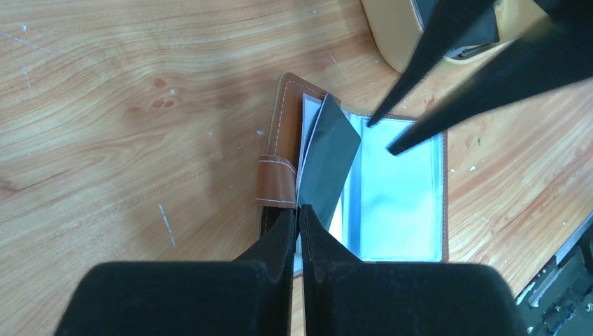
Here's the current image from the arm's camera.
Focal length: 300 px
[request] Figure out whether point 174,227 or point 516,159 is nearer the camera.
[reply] point 174,227
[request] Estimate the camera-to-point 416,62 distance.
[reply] 10 centimeters
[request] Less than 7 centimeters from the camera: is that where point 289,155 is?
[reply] no
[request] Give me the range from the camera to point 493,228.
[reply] 27 centimeters
